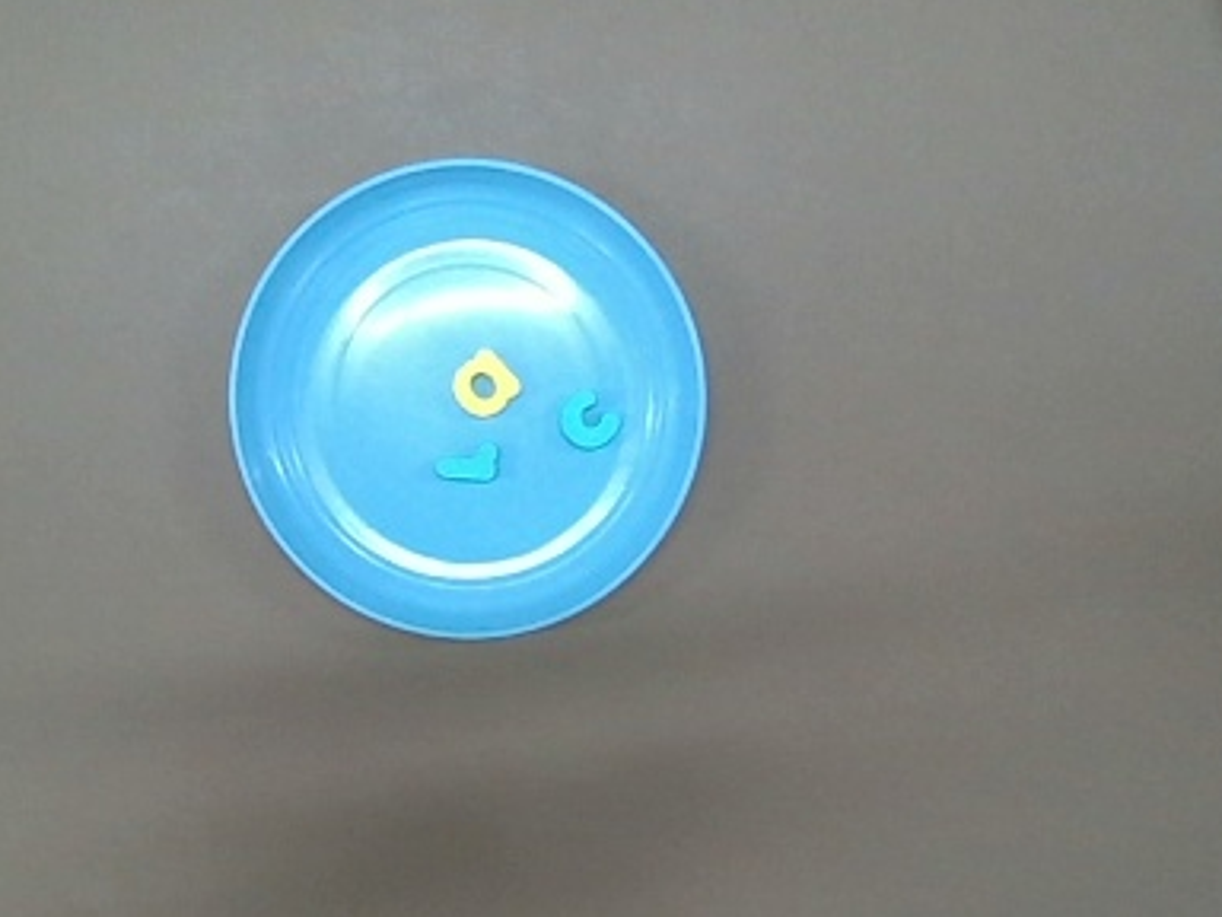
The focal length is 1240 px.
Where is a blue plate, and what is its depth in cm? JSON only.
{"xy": [466, 374], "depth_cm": 52.7}
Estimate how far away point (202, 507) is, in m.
0.539
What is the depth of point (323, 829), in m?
0.564
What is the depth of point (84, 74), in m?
0.508
